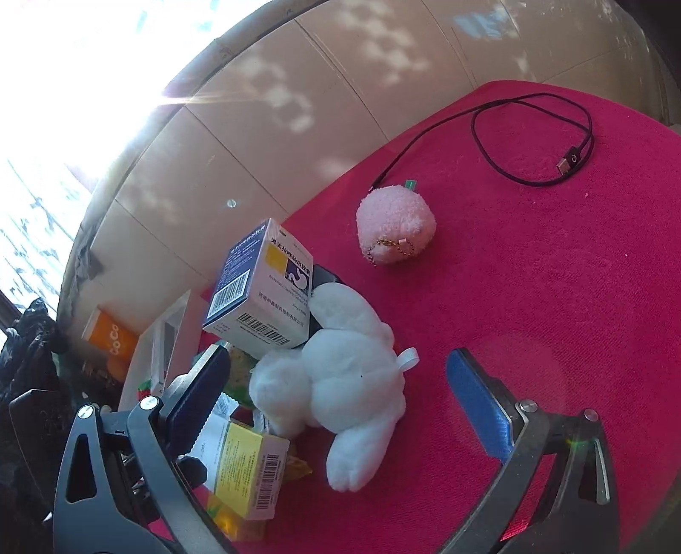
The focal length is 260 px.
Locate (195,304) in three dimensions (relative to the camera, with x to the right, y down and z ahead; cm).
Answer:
(-22.5, 4.0, 37.2)

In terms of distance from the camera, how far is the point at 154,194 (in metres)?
0.33

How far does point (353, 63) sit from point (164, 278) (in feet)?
1.59

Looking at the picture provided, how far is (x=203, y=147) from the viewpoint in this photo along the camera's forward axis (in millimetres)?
312

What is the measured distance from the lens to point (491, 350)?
125 mm

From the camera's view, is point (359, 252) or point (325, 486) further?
point (359, 252)

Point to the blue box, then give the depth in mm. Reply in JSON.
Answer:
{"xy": [259, 286], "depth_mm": 144}

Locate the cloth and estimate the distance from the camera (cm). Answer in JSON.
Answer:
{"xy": [553, 298], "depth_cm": 11.4}

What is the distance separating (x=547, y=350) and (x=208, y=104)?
1.450 feet

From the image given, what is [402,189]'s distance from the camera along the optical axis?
0.20m

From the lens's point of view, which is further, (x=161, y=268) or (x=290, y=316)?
(x=161, y=268)

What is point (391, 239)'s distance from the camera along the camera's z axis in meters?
0.18

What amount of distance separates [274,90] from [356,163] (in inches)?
6.63

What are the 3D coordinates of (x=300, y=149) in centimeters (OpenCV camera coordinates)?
(-5.4, -18.8, 34.8)

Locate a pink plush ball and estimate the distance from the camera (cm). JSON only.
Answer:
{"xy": [395, 226], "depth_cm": 17.8}

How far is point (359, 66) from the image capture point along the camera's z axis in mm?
286

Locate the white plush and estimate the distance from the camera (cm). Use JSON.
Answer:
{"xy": [341, 379], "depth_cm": 12.7}

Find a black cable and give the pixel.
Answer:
(571, 160)

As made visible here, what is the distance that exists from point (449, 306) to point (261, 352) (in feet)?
0.42

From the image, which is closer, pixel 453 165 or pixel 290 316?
pixel 290 316

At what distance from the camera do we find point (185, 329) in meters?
0.33

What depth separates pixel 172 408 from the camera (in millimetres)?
64
